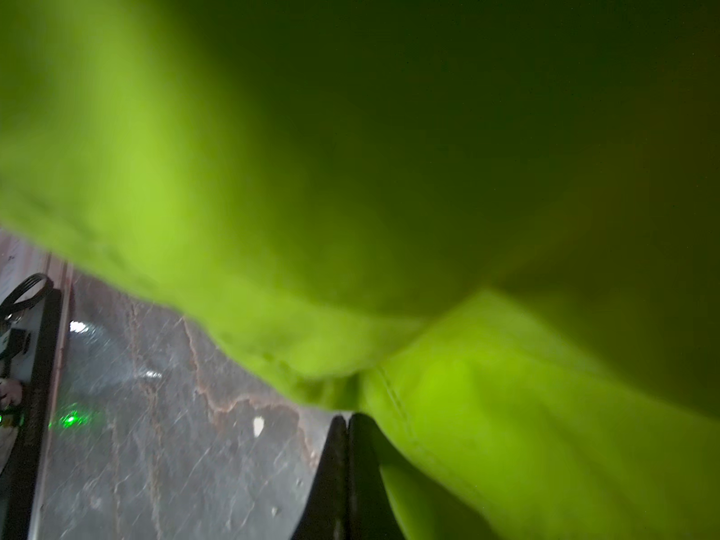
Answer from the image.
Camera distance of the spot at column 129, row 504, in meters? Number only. 0.137
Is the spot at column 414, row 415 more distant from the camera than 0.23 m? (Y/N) N
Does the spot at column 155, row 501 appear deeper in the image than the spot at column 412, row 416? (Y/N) Y
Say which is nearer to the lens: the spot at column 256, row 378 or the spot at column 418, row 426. spot at column 418, row 426
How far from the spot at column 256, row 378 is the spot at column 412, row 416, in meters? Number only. 0.070
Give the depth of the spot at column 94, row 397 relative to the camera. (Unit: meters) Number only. 0.174
